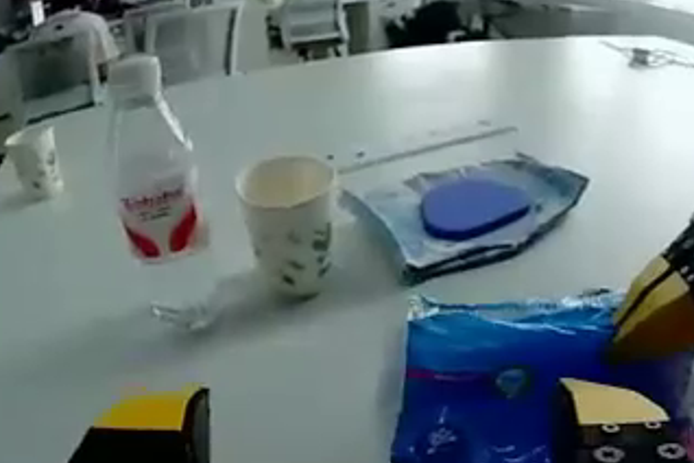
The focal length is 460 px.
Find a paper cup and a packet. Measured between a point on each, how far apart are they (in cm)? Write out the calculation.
Paper cup: pixel (286, 219), depth ≈ 27.8 cm
Packet: pixel (518, 387), depth ≈ 16.8 cm
Gap across the image ≈ 12.6 cm
Depth gap = 27.8 − 16.8 = 11.0 cm
Straight-line distance = √(gap across the image² + depth gap²) = √(12.6² + 11.0²) = 16.7 cm
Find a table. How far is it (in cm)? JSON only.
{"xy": [60, 313], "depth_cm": 29.6}
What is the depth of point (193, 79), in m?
1.662
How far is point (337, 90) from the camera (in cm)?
81.1
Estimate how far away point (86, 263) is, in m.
0.359
